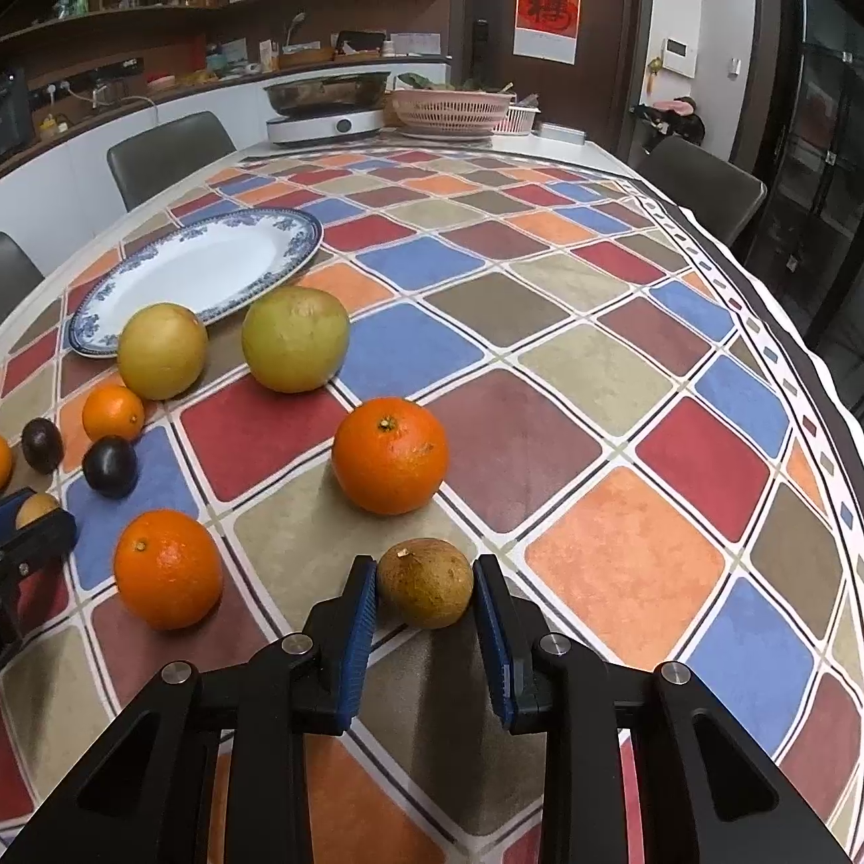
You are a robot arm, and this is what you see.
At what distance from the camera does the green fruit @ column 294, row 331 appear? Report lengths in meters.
0.153 meters
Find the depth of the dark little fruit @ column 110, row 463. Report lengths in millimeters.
137 millimeters
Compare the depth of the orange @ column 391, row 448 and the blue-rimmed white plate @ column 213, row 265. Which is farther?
the blue-rimmed white plate
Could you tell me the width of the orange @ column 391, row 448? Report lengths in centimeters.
3.9 centimeters
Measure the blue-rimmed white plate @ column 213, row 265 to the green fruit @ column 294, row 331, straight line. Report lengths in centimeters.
19.2 centimeters
